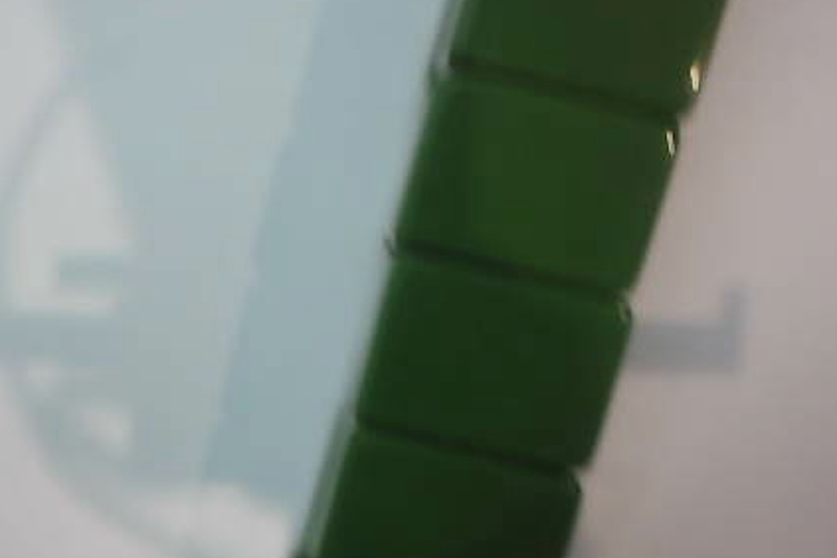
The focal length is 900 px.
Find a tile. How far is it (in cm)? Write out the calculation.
Position in the image: (533, 181)
Opposite edges: (416, 156), (658, 207)
Apparent span = √((658 - 416)² + (207 - 156)²) = 247 px
Real span ≈ 4.3 cm
Distance = focal length · real span / apparent span = 900 · 4.3 / 247 = 15.7 cm
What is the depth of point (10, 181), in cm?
20.3
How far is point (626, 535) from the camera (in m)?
0.20
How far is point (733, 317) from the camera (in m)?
0.20
